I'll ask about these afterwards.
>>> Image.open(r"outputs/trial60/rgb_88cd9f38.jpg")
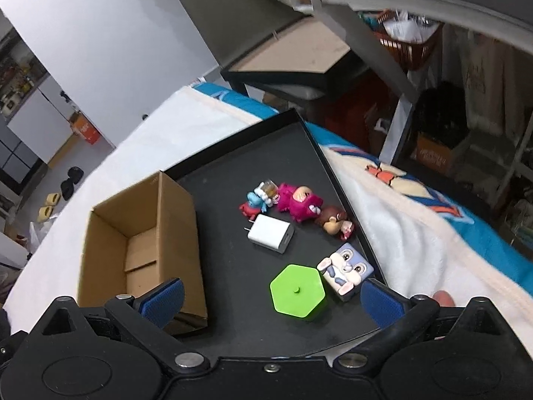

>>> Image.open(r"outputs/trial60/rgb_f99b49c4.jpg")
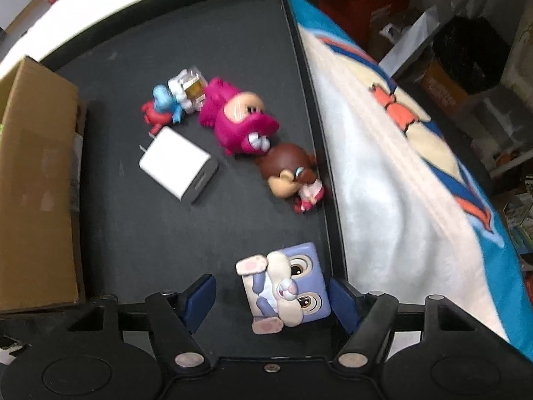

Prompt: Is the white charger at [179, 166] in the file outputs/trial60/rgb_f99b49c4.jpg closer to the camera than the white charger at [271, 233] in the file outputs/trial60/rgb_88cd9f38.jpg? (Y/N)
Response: Y.

